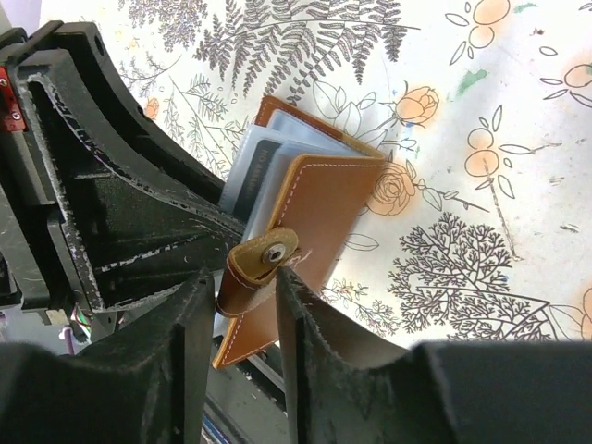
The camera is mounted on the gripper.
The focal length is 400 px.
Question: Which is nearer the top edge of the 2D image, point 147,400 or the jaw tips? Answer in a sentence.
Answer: The jaw tips are closer to the top edge than point 147,400.

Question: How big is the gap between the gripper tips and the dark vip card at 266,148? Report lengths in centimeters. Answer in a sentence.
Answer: The dark vip card at 266,148 is located 5.3 cm from the end effector's fingertips.

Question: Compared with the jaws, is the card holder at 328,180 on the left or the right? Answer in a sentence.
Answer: Aligning the TCP with the card holder at 328,180 requires a shift to the right.

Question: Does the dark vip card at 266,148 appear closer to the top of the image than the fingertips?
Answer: Yes.

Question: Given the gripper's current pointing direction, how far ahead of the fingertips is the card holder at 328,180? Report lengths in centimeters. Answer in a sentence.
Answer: Counting only the direction the gripper points, the card holder at 328,180 is ahead of the jaw tips by 3.2 cm.

